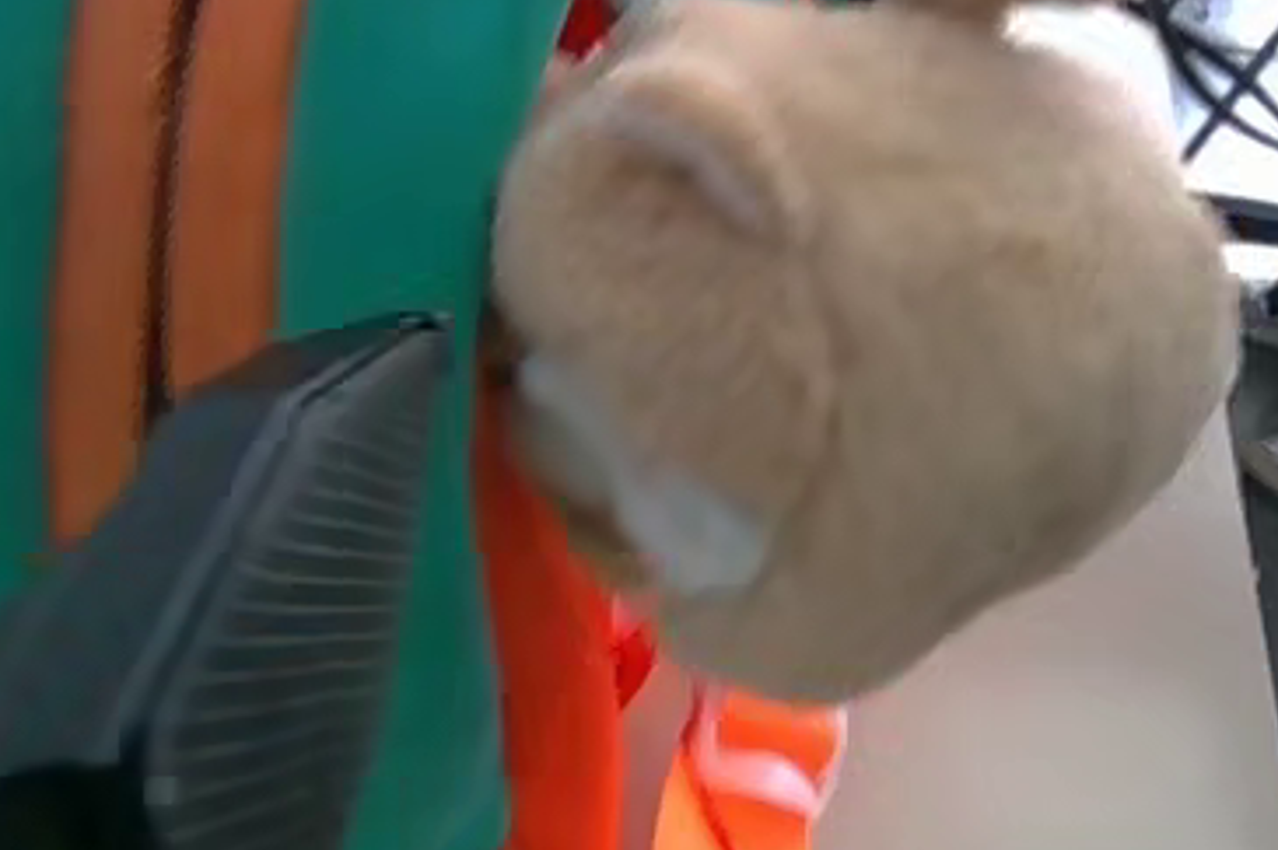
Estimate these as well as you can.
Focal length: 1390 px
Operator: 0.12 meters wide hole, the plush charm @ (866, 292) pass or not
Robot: Yes
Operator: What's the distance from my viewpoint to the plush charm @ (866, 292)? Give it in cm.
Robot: 11.6 centimeters
